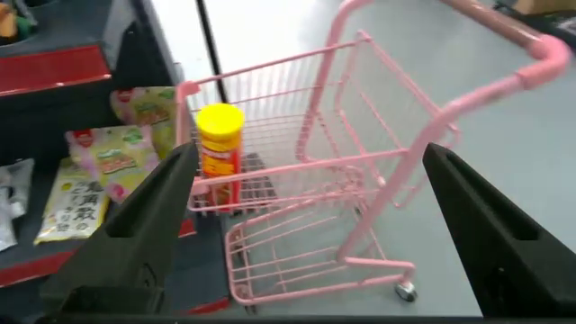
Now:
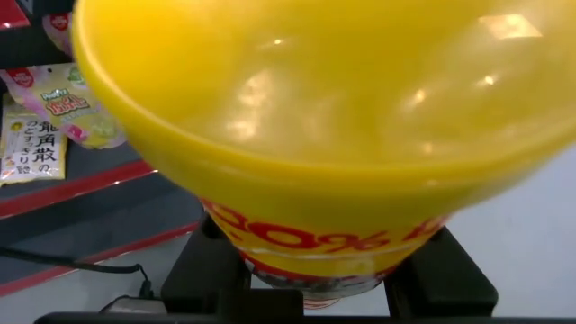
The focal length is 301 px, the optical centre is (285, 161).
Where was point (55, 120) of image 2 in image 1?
[103, 178]
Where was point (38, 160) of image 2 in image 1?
[78, 218]
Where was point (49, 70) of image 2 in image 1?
[109, 132]
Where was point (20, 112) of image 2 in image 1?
[72, 174]
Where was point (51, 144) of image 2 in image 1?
[93, 203]
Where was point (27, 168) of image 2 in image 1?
[66, 226]
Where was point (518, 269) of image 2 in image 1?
out of view
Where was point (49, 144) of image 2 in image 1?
[92, 203]
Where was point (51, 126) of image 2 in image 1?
[97, 186]
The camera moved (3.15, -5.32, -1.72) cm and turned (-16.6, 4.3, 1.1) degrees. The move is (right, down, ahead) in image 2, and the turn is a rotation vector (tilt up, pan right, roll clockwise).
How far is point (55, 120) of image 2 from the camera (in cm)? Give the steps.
In image 1: (103, 178)
Lens distortion: small
Corrected for the turn = (103, 178) rotated by (16.6, -4.3, -1.1) degrees = (65, 92)
Shift in y = 92 − 120 = -28 px
Pixels from centre = 92 − 161 = -69 px
Depth = (focal length × move down − pixels from centre × move ahead) ÷ shift = (301 × (-5.32) − (-69) × (-1.72)) ÷ (-28) = (-1601.32 − 118.68) ÷ (-28) = -1720 ÷ (-28) = 61.4 cm
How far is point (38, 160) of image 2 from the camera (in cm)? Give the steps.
In image 1: (78, 218)
Lens distortion: small
Corrected for the turn = (78, 218) rotated by (16.6, -4.3, -1.1) degrees = (47, 135)
Shift in y = 135 − 160 = -25 px
Pixels from centre = 135 − 161 = -26 px
Depth = (focal length × move down − pixels from centre × move ahead) ÷ shift = (301 × (-5.32) − (-26) × (-1.72)) ÷ (-25) = (-1601.32 − 44.72) ÷ (-25) = -1646.04 ÷ (-25) = 65.8 cm
